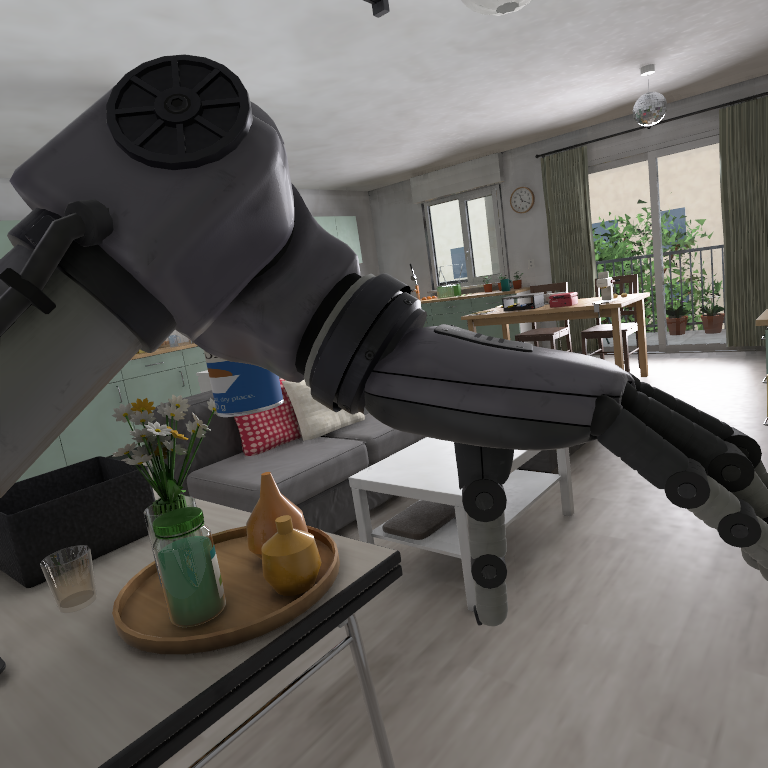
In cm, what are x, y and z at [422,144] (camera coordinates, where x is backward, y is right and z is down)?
(-571.3, 39.2, -243.9)

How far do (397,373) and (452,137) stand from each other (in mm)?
5957

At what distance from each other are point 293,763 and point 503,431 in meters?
1.631

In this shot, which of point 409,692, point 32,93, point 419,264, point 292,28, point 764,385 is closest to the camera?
point 409,692

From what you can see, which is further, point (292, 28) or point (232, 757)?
point (292, 28)

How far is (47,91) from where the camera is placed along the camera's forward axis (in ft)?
10.252

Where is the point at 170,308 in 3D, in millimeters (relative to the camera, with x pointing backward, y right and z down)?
(-181, -69, -24)

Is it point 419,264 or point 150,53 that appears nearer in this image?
point 150,53

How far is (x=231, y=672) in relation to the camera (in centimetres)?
69.0

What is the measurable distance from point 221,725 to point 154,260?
1.857 metres

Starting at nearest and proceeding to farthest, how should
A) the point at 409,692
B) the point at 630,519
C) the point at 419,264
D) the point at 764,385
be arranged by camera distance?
the point at 409,692
the point at 630,519
the point at 764,385
the point at 419,264

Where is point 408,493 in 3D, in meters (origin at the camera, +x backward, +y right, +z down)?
(-2.073, 0.091, 0.405)

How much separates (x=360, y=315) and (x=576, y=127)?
668.6cm

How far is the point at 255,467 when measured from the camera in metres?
2.656

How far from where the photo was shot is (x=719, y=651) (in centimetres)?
164.7

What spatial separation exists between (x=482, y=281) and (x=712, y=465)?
7.294 m

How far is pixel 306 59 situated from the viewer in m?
3.211

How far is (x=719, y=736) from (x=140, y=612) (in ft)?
4.578

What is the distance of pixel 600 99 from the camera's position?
5003 mm

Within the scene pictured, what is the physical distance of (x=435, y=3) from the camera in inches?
109.16

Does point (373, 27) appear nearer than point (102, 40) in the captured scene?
No

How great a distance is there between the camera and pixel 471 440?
0.700 feet

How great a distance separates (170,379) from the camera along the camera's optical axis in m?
5.216
